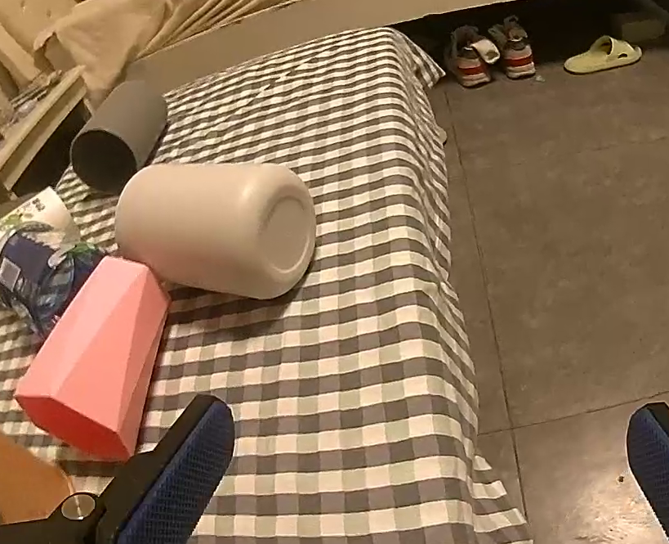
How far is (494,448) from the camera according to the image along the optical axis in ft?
2.201

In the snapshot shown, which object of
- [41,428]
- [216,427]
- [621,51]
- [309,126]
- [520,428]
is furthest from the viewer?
[621,51]

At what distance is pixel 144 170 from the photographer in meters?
0.278

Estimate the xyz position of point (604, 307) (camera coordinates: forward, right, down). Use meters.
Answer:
(0.743, 0.441, 0.062)

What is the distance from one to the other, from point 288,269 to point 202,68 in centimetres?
121.5

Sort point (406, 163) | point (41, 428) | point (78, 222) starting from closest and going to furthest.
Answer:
point (41, 428) → point (406, 163) → point (78, 222)

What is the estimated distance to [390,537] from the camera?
0.170 meters

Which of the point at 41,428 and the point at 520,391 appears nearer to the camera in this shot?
the point at 41,428

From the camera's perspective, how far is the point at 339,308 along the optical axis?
25.3cm

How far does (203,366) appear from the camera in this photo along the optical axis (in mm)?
260

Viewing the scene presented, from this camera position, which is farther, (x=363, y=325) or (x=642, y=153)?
(x=642, y=153)

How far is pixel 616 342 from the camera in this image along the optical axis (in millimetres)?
697

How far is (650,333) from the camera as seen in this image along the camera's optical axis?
68.1 cm

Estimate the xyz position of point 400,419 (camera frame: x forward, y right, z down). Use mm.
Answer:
(201, 26, 61)

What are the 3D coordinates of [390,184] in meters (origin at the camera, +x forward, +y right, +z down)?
(0.302, 0.034, -0.053)

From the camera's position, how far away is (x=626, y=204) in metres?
0.862

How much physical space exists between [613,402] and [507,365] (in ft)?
0.586

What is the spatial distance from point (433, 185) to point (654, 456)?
27.5cm

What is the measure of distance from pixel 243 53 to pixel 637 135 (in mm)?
1016

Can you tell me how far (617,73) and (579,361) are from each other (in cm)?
92.9

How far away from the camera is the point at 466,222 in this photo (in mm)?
980

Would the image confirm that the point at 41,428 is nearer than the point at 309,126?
Yes

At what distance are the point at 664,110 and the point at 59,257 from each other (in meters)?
1.280
